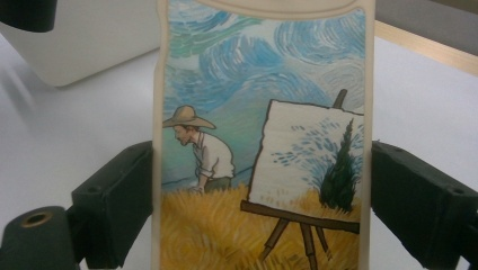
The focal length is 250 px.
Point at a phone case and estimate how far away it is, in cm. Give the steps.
Pixel: (263, 140)
Edges: (155, 133), (370, 136)
Size in pixels = sqrt((370 - 155)^2 + (136 - 133)^2) = 215 px
Actual size ≈ 6.9 cm
Distance from the camera = focal length * actual size / size in pixels = 250 * 6.9 / 215 = 8.0 cm
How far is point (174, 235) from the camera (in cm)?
7.9
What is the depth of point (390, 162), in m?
0.077
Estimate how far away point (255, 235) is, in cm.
7.8
